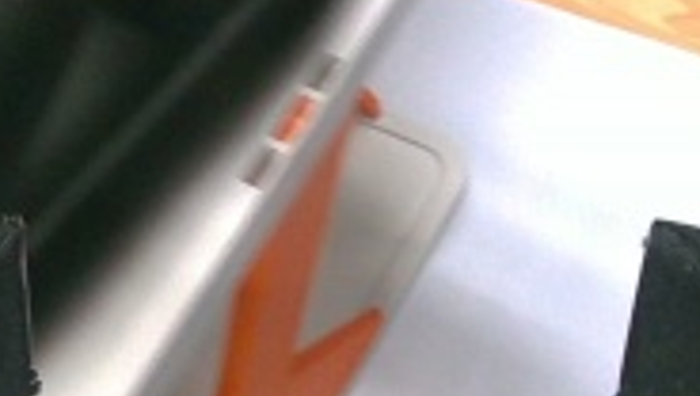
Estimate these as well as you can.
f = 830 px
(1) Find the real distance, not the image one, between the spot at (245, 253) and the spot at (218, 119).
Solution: 2.8 centimetres
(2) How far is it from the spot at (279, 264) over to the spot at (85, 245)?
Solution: 6.0 centimetres
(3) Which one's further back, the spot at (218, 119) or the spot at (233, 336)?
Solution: the spot at (233, 336)
